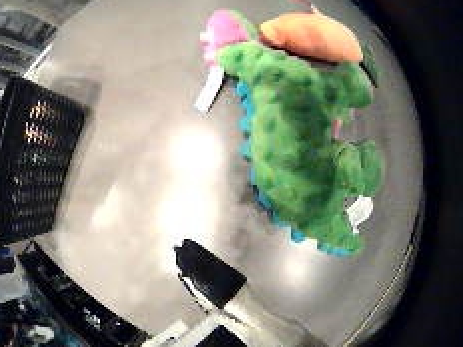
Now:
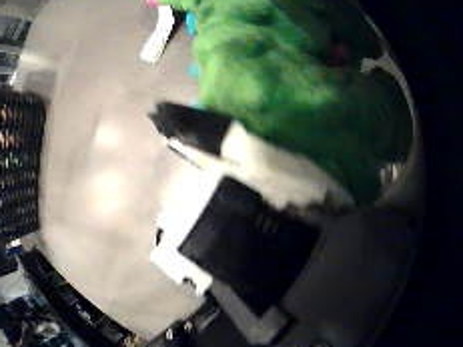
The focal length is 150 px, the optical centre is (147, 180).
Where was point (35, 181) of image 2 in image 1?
[60, 183]
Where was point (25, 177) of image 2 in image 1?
[51, 177]
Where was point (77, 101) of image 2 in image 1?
[126, 117]
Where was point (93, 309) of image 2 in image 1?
[104, 311]
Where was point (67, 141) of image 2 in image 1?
[110, 150]
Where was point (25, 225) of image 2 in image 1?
[40, 224]
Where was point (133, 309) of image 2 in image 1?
[157, 306]
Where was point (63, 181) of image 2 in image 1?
[99, 185]
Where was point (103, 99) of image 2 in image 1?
[157, 121]
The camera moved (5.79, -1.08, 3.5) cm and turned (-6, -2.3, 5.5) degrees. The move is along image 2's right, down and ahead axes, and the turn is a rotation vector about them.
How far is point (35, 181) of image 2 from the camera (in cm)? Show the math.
In image 1: (60, 183)
Lens distortion: too large to triangulate
Estimated depth ~ 26.7 cm
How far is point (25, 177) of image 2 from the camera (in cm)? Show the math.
In image 1: (51, 177)
Lens distortion: too large to triangulate
Estimated depth ~ 24.3 cm
